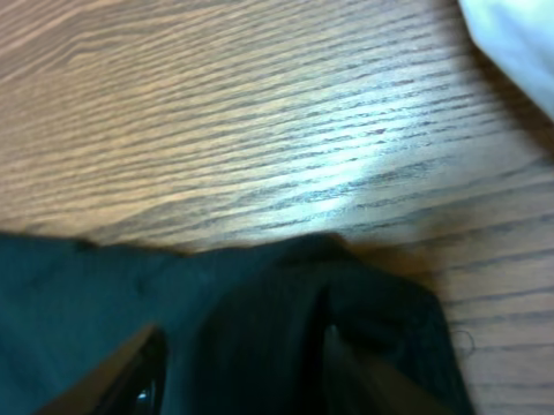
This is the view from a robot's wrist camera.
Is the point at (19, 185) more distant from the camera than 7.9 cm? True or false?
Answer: true
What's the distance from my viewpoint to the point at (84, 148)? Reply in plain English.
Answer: The estimated depth of the point at (84, 148) from the camera is 18 cm.
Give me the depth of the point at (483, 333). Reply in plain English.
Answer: Relative to the camera, the point at (483, 333) sits at a depth of 14 cm.
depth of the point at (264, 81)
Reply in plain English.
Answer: The distance between the lens and the point at (264, 81) is 16 cm.
